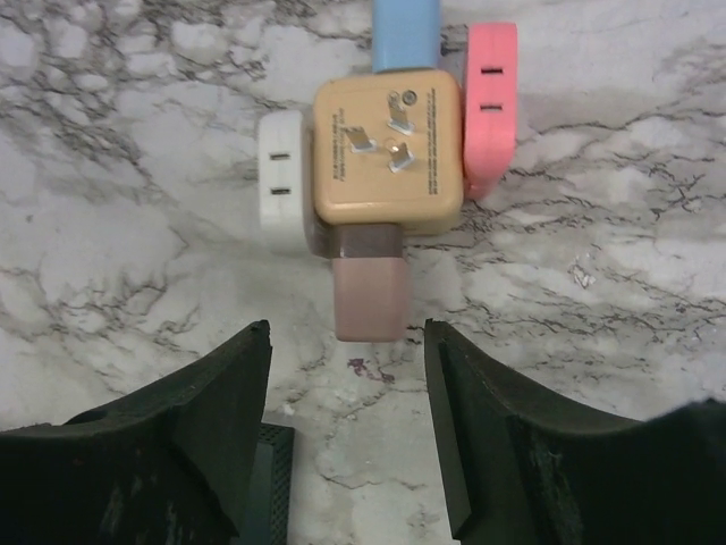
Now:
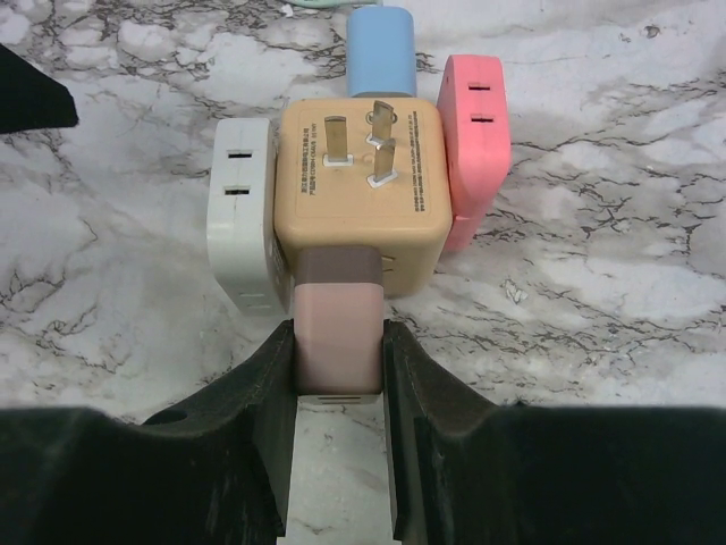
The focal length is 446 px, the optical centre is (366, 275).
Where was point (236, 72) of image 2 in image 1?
[292, 68]
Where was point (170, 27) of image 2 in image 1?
[220, 25]
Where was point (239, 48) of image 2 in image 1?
[292, 41]
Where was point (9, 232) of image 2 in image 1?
[111, 244]
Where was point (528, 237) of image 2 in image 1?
[595, 223]
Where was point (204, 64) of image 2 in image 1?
[259, 62]
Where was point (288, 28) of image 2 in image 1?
[338, 14]
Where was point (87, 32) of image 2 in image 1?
[142, 38]
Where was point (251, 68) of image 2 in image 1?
[306, 63]
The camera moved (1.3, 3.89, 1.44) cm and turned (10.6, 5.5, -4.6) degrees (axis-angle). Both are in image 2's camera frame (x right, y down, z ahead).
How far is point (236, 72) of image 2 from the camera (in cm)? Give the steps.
In image 1: (292, 68)
Lens distortion: small
Without the rotation = (292, 68) rotated by (-10.6, -5.5, 4.6) degrees = (267, 152)
Disparity in y = 152 − 72 = 80 px
Pixels from centre = 152 − 275 = -123 px
Depth = (focal length × move down − pixels from centre × move ahead) ÷ disparity = (446 × 3.89 − (-123) × 1.44) ÷ 80 = (1734.94 − (-177.12)) ÷ 80 = 1912.06 ÷ 80 = 23.9 cm
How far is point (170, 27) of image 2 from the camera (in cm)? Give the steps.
In image 1: (220, 25)
Lens distortion: small
Without the rotation = (220, 25) rotated by (-10.6, -5.5, 4.6) degrees = (202, 106)
Disparity in y = 106 − 27 = 79 px
Pixels from centre = 106 − 275 = -169 px
Depth = (focal length × move down − pixels from centre × move ahead) ÷ disparity = (446 × 3.89 − (-169) × 1.44) ÷ 79 = (1734.94 − (-243.36)) ÷ 79 = 1978.3 ÷ 79 = 25.0 cm
